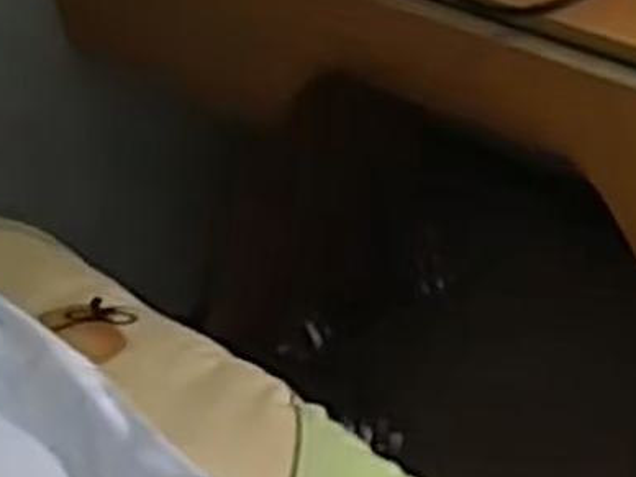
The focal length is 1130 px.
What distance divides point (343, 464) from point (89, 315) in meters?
0.19

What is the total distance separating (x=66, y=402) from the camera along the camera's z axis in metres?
0.38

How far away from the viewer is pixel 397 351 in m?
1.45

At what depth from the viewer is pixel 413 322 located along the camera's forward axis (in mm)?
1454

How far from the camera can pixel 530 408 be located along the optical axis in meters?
1.41

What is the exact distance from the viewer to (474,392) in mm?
1446

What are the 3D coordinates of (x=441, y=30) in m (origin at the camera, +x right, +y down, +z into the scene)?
(0.087, -0.147, 0.797)

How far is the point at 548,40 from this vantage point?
0.78 m

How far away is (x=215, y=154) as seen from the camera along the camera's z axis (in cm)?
121.0

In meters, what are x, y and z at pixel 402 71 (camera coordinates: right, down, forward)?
(0.061, -0.121, 0.824)

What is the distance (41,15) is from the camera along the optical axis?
1.03 meters

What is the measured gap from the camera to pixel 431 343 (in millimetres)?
1460

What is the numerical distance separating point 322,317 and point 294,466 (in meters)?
0.85

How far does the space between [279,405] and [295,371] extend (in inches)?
31.67

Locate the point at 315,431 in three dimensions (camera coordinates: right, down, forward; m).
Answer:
(0.002, 0.098, 0.605)

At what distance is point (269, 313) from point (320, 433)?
0.80 meters
